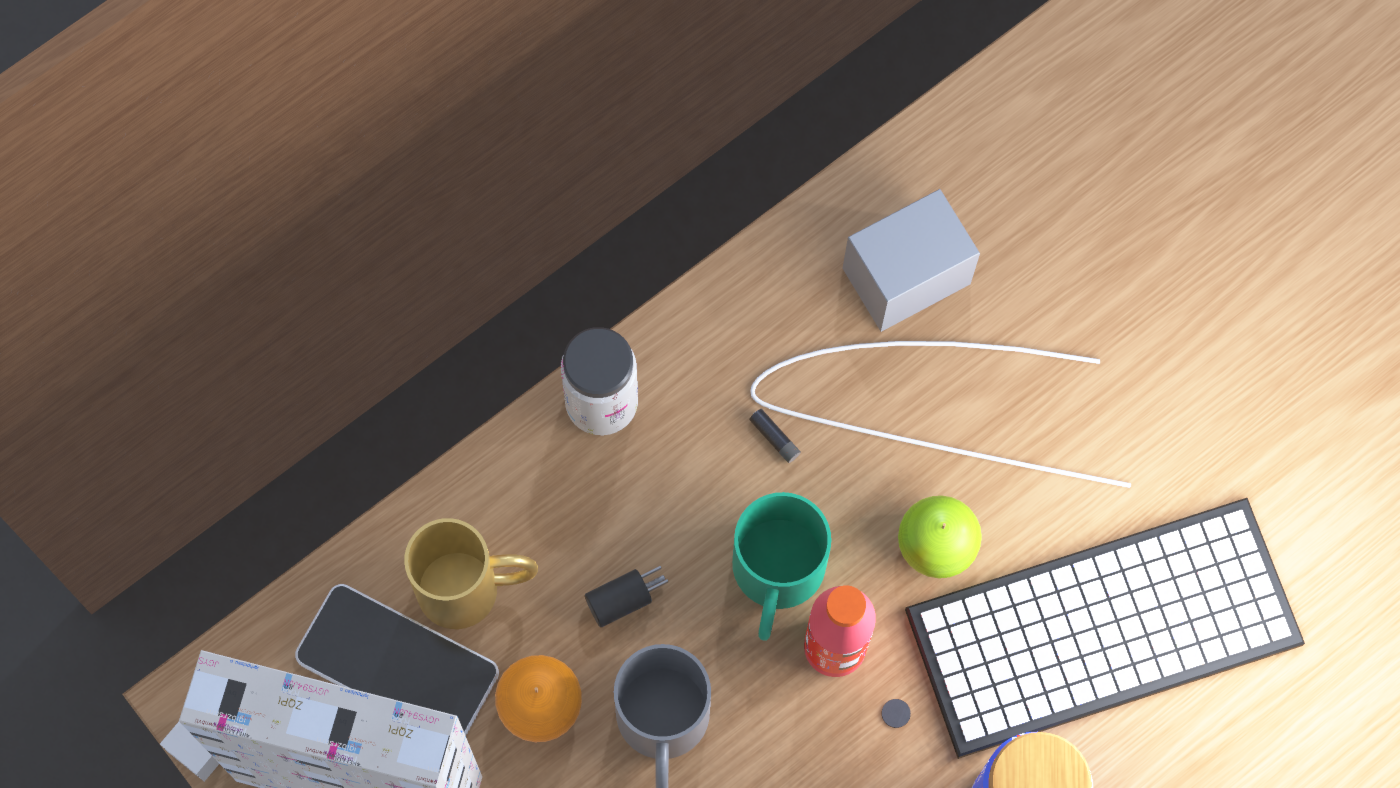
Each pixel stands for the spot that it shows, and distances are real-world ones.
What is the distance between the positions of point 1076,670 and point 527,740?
449 millimetres

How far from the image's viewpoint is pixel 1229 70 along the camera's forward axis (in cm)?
246.3

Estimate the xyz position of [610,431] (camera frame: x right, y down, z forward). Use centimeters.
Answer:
(-7.5, 3.1, 234.9)

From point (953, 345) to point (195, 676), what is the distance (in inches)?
28.55

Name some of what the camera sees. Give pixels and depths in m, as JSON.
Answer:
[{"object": "bottle", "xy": [839, 631], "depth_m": 2.180}]

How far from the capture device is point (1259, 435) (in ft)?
7.767

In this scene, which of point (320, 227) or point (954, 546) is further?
point (320, 227)

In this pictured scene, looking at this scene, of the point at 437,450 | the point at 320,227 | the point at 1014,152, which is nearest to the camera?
the point at 1014,152

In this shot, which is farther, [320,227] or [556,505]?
[320,227]

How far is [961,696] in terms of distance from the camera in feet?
7.504

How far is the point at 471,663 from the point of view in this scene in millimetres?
2297

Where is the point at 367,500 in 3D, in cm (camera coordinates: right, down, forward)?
(-39.1, 12.5, 331.3)

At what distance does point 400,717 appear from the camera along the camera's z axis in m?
2.011

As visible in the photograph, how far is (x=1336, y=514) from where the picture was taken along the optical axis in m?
2.348

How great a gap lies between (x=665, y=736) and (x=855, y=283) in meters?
0.438

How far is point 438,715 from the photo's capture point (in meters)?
2.012

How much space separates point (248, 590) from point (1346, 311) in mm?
1423

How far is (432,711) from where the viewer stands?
2013mm
